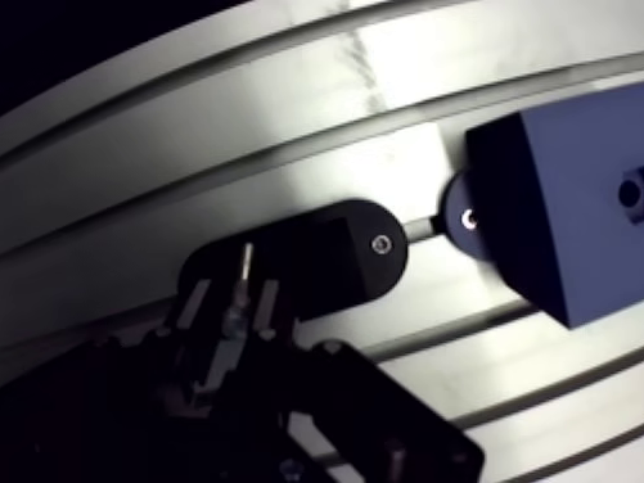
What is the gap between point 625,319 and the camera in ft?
0.71

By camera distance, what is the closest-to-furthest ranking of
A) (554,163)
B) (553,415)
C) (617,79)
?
(554,163) < (617,79) < (553,415)

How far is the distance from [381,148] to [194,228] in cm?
9.1

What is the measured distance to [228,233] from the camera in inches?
8.66

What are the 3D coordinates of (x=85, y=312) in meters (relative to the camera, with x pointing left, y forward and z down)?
(0.120, 0.229, 0.036)

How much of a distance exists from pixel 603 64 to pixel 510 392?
17.2 cm

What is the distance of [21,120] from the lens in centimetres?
21.7

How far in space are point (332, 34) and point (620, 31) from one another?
0.479ft

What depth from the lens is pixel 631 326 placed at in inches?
8.56

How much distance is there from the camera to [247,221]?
0.22 metres

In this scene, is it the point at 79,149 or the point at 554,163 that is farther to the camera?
the point at 79,149

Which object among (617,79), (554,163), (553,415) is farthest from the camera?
(553,415)

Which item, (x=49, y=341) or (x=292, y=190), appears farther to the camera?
(x=49, y=341)

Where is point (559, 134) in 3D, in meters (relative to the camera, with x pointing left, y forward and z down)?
(-0.076, 0.142, -0.035)

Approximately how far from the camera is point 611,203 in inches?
5.64

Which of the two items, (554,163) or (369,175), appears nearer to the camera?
(554,163)

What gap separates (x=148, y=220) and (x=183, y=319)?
0.282 ft

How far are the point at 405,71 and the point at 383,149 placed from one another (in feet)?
0.12

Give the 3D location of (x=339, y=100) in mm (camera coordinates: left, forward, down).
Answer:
(-8, 210, -62)

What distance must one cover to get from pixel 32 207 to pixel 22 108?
0.174 feet

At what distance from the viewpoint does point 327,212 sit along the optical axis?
21.1cm

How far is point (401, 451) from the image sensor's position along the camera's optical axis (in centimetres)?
9.6

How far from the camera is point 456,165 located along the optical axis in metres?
0.21
